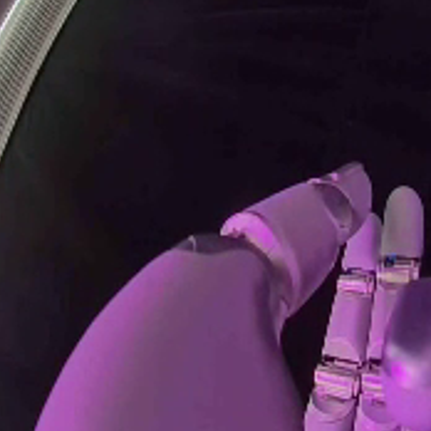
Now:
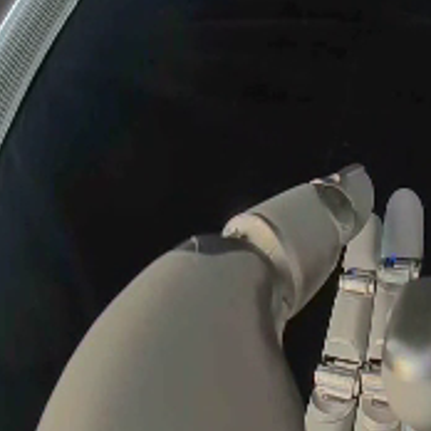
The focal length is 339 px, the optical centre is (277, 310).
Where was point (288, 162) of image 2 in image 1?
[294, 145]
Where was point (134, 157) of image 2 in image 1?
[140, 149]
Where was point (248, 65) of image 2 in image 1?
[251, 52]
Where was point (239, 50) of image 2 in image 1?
[240, 38]
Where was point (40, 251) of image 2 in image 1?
[48, 248]
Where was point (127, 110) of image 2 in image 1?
[131, 103]
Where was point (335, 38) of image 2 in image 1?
[337, 20]
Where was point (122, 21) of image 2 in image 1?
[122, 16]
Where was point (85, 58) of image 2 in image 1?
[86, 55]
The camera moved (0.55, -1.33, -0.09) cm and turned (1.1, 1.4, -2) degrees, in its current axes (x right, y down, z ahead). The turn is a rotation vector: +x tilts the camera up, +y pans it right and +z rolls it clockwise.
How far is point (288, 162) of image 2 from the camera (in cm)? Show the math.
Match in image 1: (294, 145)
Lens distortion: too large to triangulate
Depth by eye ≈ 66.2 cm
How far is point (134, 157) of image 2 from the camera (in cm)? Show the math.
Match in image 1: (140, 149)
Lens distortion: too large to triangulate
Depth by eye ≈ 80.9 cm
